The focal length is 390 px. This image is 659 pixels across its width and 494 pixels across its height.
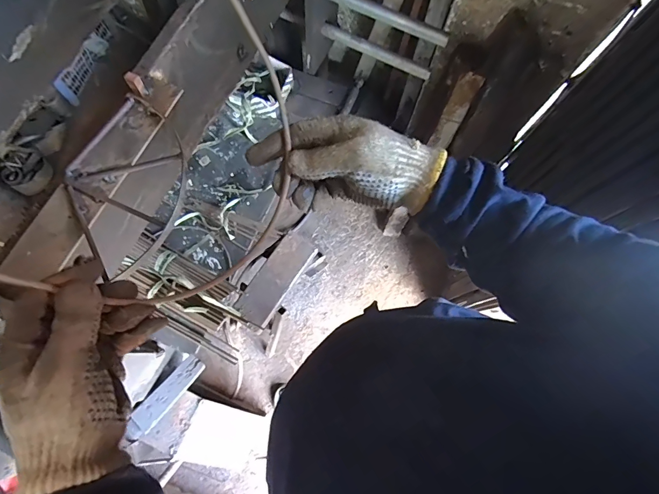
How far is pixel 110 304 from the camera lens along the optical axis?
0.288 metres

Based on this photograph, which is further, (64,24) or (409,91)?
(409,91)

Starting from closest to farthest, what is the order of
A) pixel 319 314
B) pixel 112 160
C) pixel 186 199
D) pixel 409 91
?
1. pixel 112 160
2. pixel 186 199
3. pixel 409 91
4. pixel 319 314

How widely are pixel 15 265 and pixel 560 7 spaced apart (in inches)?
38.08

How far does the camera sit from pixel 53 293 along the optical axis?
27.6cm

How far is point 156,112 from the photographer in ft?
1.317

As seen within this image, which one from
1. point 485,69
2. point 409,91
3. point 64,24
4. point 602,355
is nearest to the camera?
point 602,355

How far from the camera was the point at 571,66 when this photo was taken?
0.853 metres

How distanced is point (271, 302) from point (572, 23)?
909 millimetres

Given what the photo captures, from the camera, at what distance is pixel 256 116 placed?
1.037 meters

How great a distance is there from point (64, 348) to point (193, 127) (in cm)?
39.8

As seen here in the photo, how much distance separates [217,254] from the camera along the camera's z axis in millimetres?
943

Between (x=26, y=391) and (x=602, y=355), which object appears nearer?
(x=26, y=391)

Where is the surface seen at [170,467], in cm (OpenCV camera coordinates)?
(-39.3, 54.8, 96.0)

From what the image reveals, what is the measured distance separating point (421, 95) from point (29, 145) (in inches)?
52.27

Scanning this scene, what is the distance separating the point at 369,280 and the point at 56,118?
1.278 meters

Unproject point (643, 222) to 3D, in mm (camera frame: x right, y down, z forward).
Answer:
(370, -29, 457)

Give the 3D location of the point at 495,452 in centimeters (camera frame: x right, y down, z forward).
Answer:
(15.4, 19.1, 35.9)

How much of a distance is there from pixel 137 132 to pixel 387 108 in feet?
3.564

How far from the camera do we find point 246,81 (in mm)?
997

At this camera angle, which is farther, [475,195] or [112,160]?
[112,160]

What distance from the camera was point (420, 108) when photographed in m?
1.173

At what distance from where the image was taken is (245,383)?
4.045 feet
